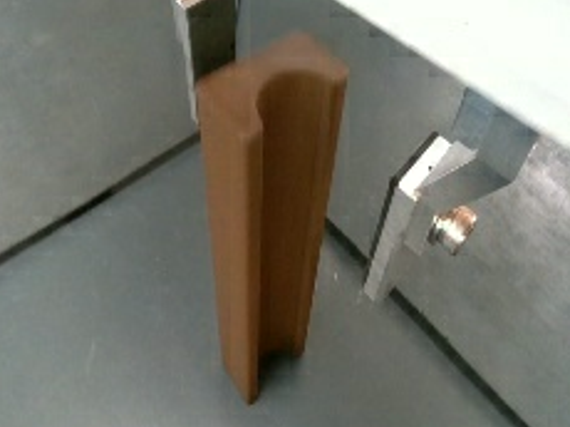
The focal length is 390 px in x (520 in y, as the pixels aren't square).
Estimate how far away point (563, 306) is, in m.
0.216
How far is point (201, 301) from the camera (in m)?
0.270
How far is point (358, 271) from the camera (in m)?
0.285
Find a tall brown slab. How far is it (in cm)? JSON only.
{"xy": [258, 160], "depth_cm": 12.6}
